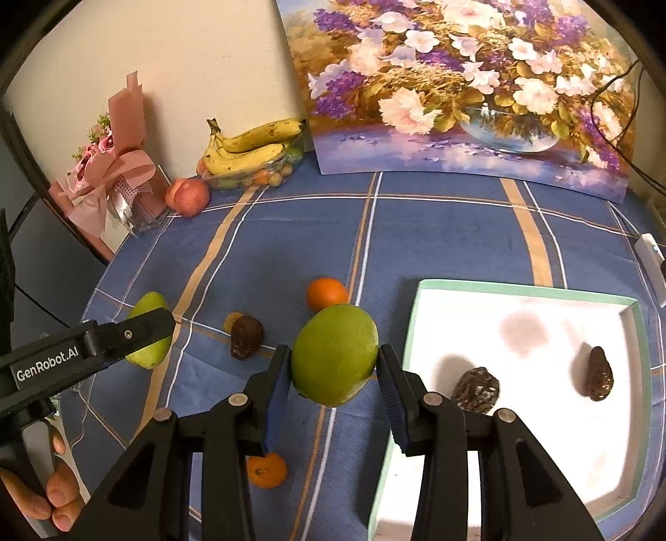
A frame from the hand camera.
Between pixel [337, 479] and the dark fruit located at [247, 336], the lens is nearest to pixel [337, 479].
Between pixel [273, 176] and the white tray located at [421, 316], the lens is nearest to the white tray located at [421, 316].
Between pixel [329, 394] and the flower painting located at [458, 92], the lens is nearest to pixel [329, 394].
